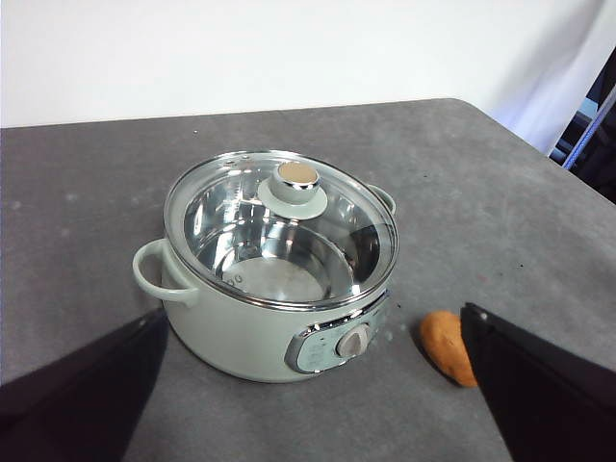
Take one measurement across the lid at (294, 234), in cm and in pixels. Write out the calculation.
Real size ≈ 23.3 cm
Edges: (169, 195), (392, 265)
Apparent size = sqrt((392 - 169)^2 + (265 - 195)^2) = 234 px
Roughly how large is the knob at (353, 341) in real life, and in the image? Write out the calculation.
Real size ≈ 3.4 cm
Edges: (337, 350), (369, 334)
Apparent size = sqrt((369 - 337)^2 + (350 - 334)^2) = 36 px
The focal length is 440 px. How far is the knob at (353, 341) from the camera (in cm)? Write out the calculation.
Distance from the camera = focal length * real size / apparent size = 440 * 3.4 / 36 = 41.6 cm
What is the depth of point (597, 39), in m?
1.318
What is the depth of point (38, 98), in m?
0.695
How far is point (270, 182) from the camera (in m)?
0.419
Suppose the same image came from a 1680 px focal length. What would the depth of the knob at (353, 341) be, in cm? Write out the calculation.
Distance from the camera = focal length * real size / apparent size = 1680 * 3.4 / 36 = 158.7 cm
